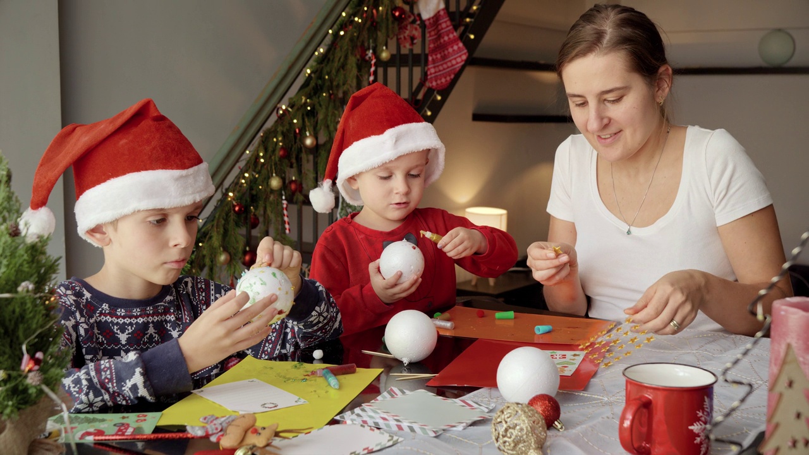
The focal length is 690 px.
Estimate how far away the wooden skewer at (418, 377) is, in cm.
117.3
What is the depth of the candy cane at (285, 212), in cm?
318.8
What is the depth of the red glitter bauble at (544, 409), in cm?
94.0
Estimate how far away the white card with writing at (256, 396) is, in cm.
108.0
